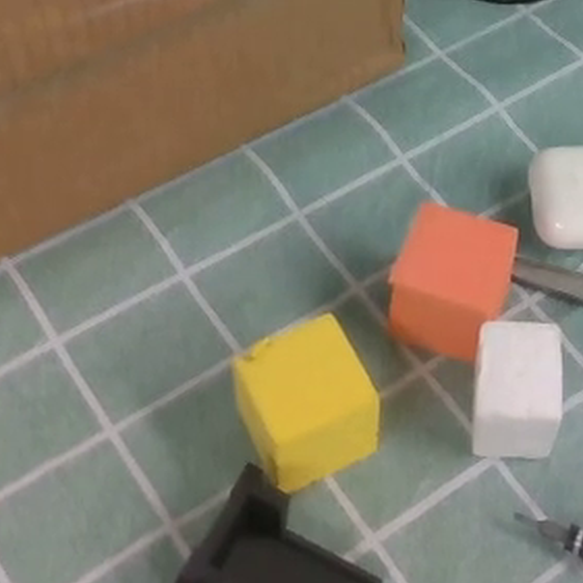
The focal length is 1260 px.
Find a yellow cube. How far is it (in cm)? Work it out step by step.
Position in the image: (308, 399)
Endpoints: (274, 334), (338, 469)
Apparent size = √((338 - 274)² + (469 - 334)²) = 149 px
Physical size ≈ 4.8 cm
Distance from the camera = focal length × physical size / apparent size = 1260 × 4.8 / 149 = 40.6 cm
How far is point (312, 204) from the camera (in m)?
0.483
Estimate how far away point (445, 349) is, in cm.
43.6
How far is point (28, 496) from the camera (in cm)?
40.3
